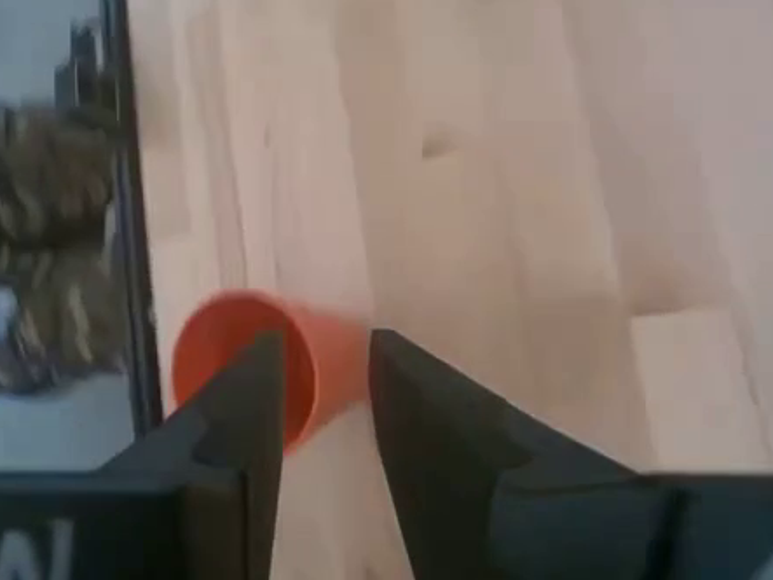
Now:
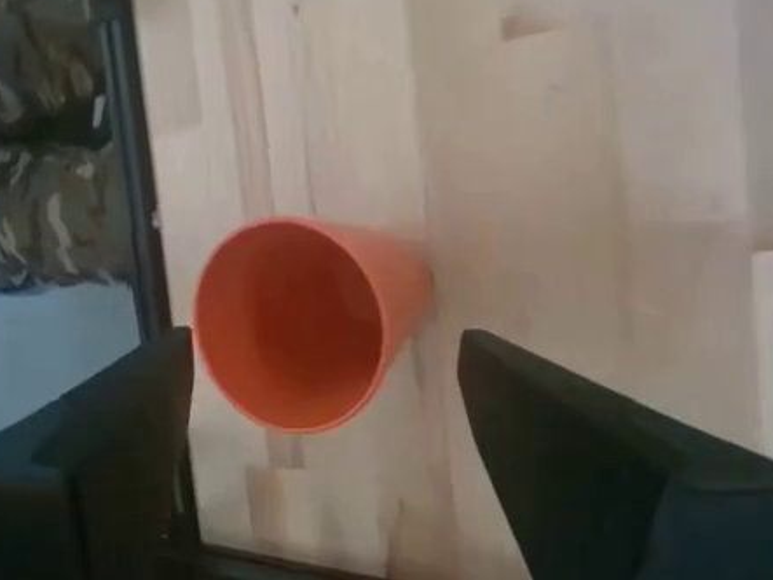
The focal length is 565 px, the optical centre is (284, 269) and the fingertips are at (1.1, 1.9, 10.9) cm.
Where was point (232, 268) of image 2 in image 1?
[205, 338]
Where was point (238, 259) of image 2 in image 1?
[209, 330]
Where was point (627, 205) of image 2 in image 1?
[527, 282]
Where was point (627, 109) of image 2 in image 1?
[519, 208]
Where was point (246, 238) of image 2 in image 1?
[217, 309]
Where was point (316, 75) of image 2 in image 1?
[282, 189]
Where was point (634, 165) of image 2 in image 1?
[529, 251]
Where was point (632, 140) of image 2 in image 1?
[526, 232]
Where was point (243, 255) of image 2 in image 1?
[214, 327]
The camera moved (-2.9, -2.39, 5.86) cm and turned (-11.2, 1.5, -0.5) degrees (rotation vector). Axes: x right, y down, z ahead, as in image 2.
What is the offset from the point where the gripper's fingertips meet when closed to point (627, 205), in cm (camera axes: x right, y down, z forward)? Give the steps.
In image 1: (527, 282)
Lens distortion: small
With the camera's turn undone = (527, 282) rotated by (11.2, -1.5, 0.5) degrees = (513, 173)
Shift in x = 513 - 627 = -114 px
Pixels from centre = 513 - 284 = 229 px
Depth = (focal length × move right - pixels from centre × move ahead) / shift = (565 × (-2.9) - 229 × 5.86) / (-114) = (-1638.5 - 1341.94) / (-114) = -2980.44 / (-114) = 26.1 cm
Right of the camera ≈ 16.0 cm
Down from the camera ≈ -3.0 cm
From the fingertips = (right, down, depth) - fingertips = (16.0, -3.0, 26.1) - (1.1, 1.9, 10.9) = (14.9, -4.9, 15.2) cm
Between the fingers? no
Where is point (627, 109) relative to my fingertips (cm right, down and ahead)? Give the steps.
In image 1: (519, 208)
Lens distortion: small
With the camera's turn undone = (519, 208) rotated by (11.2, -1.5, 0.5) degrees = (512, 96)
Shift in x = 512 - 627 = -115 px
Pixels from centre = 512 - 284 = 228 px
Depth = (focal length × move right - pixels from centre × move ahead) / shift = (565 × (-2.9) - 228 × 5.86) / (-115) = (-1638.5 - 1336.08) / (-115) = -2974.58 / (-115) = 25.9 cm
Right of the camera ≈ 15.9 cm
Down from the camera ≈ -7.4 cm
From the fingertips = (right, down, depth) - fingertips = (15.9, -7.4, 25.9) - (1.1, 1.9, 10.9) = (14.8, -9.3, 15.0) cm
Between the fingers? no
